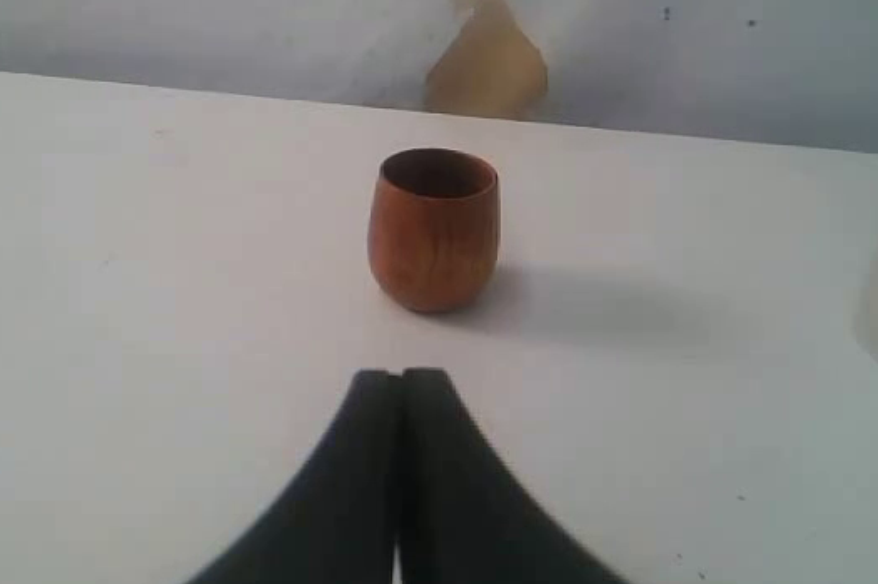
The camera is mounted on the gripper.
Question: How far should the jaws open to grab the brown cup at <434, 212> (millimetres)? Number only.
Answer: 69

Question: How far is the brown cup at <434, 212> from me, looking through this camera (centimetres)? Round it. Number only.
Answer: 42

